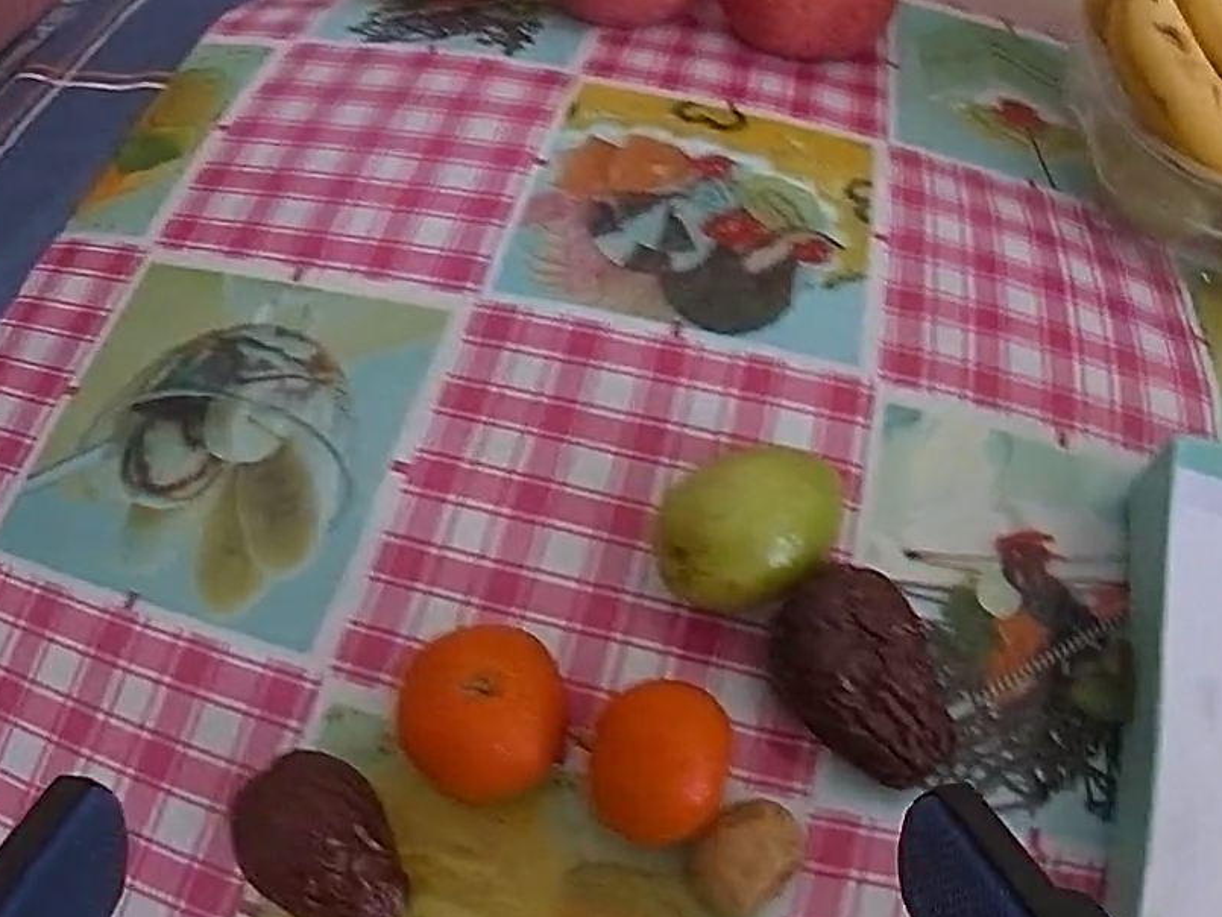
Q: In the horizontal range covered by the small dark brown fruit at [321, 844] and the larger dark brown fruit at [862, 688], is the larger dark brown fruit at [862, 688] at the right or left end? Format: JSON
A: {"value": "right"}
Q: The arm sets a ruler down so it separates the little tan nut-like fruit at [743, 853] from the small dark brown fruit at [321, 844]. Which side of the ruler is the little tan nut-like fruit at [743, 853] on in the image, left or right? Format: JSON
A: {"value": "right"}
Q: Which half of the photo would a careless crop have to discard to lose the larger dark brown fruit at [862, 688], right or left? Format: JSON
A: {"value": "right"}
